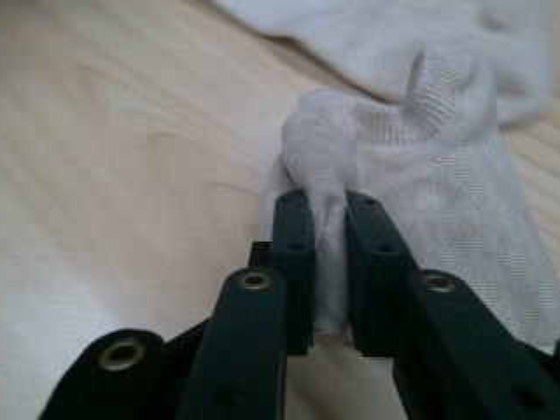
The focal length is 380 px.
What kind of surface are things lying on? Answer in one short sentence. They are lying on a light wood-grain surface.
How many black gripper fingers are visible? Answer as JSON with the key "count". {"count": 2}
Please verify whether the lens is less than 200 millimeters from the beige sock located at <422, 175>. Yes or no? yes
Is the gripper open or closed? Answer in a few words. Closed on some fabric
